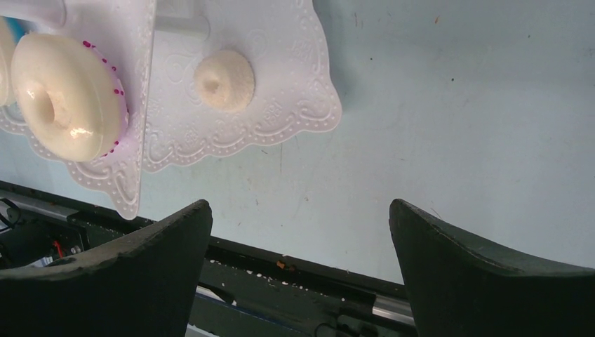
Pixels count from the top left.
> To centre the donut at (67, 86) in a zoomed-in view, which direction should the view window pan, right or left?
Left.
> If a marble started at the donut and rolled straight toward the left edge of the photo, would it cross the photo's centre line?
No.
